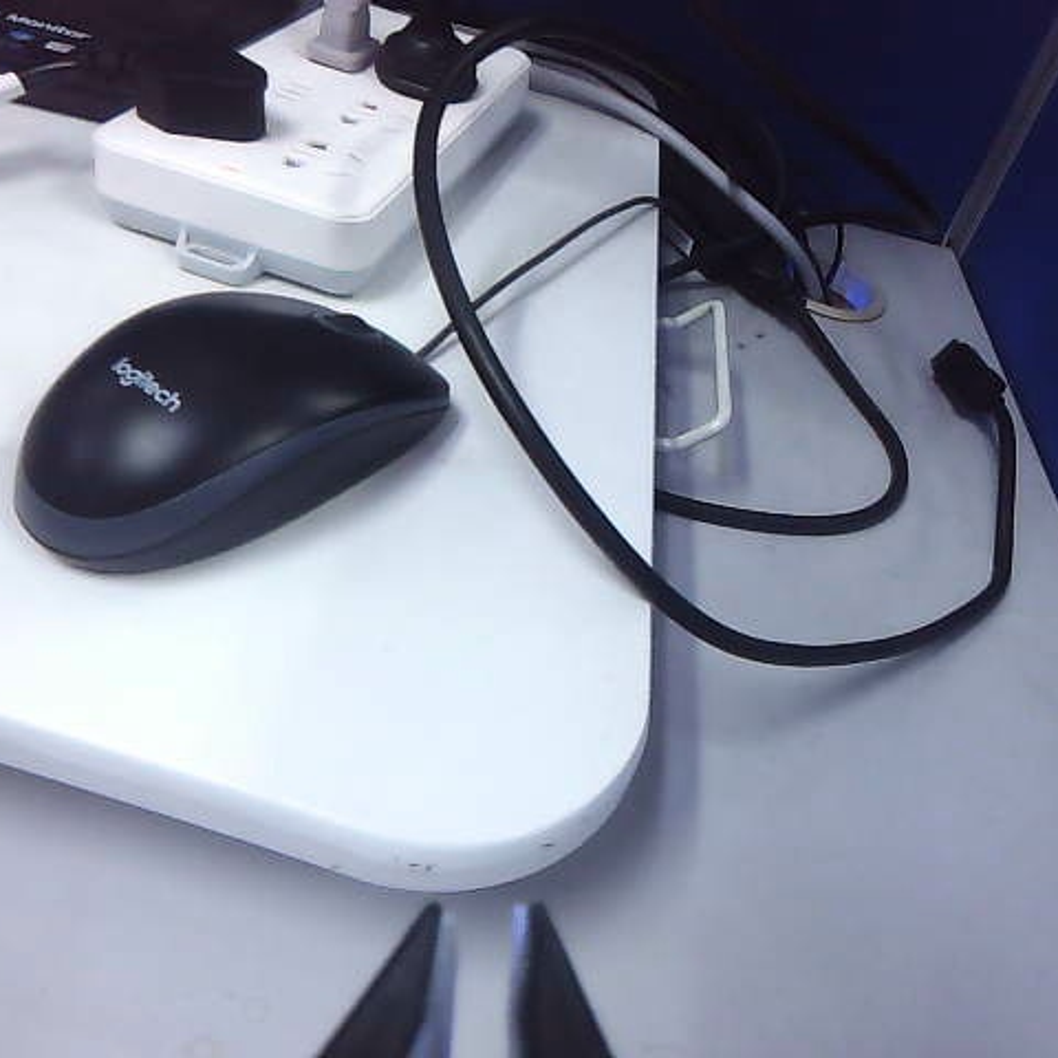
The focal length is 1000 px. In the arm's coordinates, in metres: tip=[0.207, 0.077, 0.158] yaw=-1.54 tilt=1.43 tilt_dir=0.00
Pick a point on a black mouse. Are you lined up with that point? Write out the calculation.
Black mouse: at (221, 430)
Where the gripper would land if lowered vertically: below the image
Gap right in the image ≈ -0.062 m
Gap up in the image ≈ 0.128 m
Image right, in the arm's axes = (cos(yaw), sin(yaw)) = (cos(-1.54), sin(-1.54)) = (0.031, -1.000)
Image up, in the arm's axes = (-sin(yaw), cos(yaw)) = (1.000, 0.031)
Move = gap right · image right + gap up · image up = -0.062 · (0.031, -1.000) + 0.128 · (1.000, 0.031) = (0.126, 0.066) m
New position = tip + move = (0.207, 0.077) + (0.126, 0.066) = (0.333, 0.143) m
Length of the move = √(0.126² + 0.066²) = 0.142 m
Lined up (within 0.02 m)? 0.142 ≥ 0.02, so no
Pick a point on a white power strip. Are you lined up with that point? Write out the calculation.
White power strip: at (309, 131)
Where the gripper would land if lowered vertically: below the image
Gap right in the image ≈ -0.079 m
Gap up in the image ≈ 0.288 m
Image right, in the arm's axes = (cos(yaw), sin(yaw)) = (cos(-1.54), sin(-1.54)) = (0.031, -1.000)
Image up, in the arm's axes = (-sin(yaw), cos(yaw)) = (1.000, 0.031)
Move = gap right · image right + gap up · image up = -0.079 · (0.031, -1.000) + 0.288 · (1.000, 0.031) = (0.286, 0.088) m
New position = tip + move = (0.207, 0.077) + (0.286, 0.088) = (0.493, 0.165) m
Length of the move = √(0.286² + 0.088²) = 0.299 m
Lined up (within 0.02 m)? 0.299 ≥ 0.02, so no
